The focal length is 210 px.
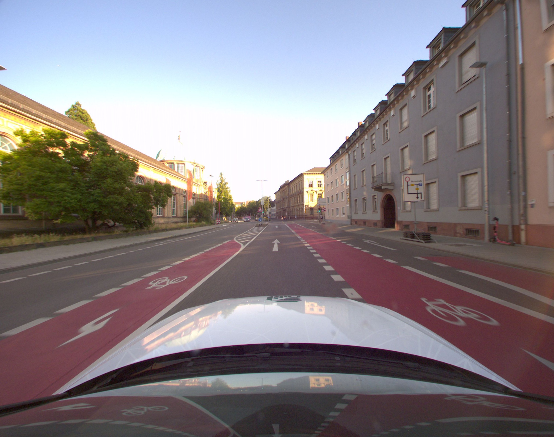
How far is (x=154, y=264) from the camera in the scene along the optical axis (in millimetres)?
7142

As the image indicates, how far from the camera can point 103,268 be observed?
686 centimetres

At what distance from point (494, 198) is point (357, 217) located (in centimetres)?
1842

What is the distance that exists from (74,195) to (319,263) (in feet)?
51.7

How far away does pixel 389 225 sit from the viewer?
21431mm

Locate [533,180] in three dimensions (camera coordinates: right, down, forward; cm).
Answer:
(1046, -151, 859)

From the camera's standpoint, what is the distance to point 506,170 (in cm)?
949

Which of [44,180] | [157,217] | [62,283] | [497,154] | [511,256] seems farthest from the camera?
[157,217]

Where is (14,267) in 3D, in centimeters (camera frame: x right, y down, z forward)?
(-943, 174, 734)

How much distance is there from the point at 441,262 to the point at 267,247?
6.71m

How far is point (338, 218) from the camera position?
3754cm

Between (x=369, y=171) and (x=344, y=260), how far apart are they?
2028 centimetres

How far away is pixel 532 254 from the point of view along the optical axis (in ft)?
23.0

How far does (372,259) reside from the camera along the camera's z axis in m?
6.99

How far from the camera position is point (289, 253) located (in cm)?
824

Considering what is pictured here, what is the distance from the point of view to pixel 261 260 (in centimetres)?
709

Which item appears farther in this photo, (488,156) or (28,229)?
(28,229)

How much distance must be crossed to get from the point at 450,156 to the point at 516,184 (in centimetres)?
414

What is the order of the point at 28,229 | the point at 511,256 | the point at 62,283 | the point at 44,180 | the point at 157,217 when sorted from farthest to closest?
the point at 157,217 > the point at 28,229 > the point at 44,180 > the point at 511,256 > the point at 62,283

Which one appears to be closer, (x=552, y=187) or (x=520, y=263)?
(x=520, y=263)

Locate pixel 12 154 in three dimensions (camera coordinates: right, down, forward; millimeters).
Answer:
(-18119, -4213, 13978)

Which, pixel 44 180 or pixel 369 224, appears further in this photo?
pixel 369 224

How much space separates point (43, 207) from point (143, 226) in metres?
10.2
